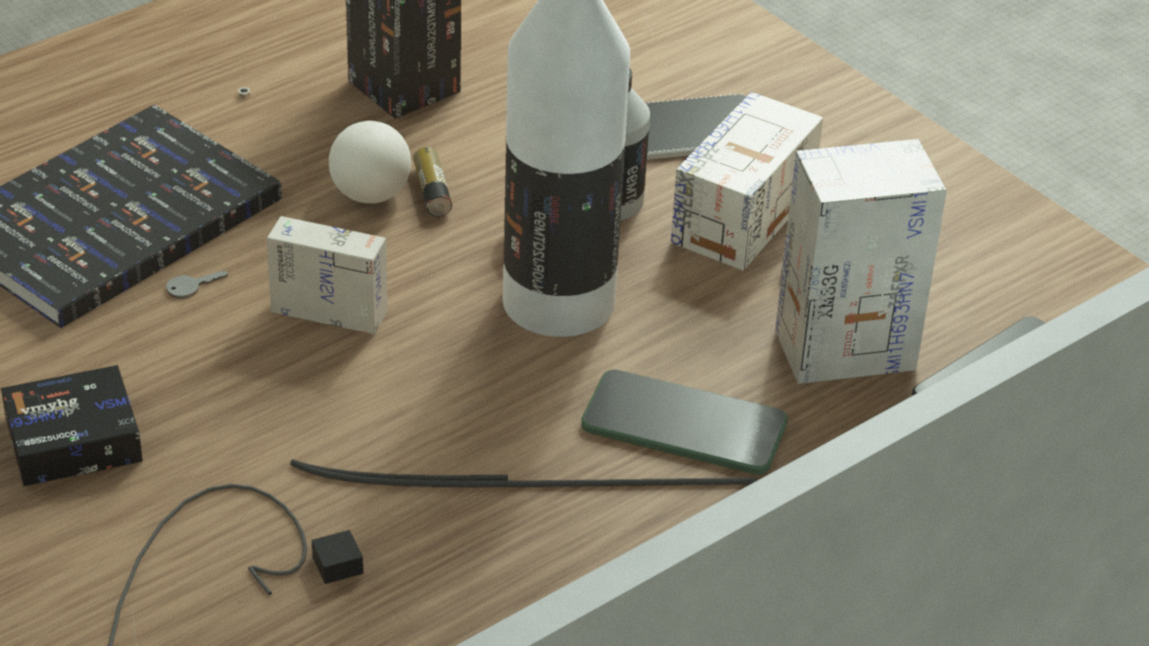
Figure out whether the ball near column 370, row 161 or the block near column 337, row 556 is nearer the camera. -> the block
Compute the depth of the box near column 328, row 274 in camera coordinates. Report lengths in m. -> 1.79 m
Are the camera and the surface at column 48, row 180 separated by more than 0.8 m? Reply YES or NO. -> YES
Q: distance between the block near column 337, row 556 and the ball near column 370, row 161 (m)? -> 0.41 m
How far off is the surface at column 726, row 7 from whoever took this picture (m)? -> 2.19 m
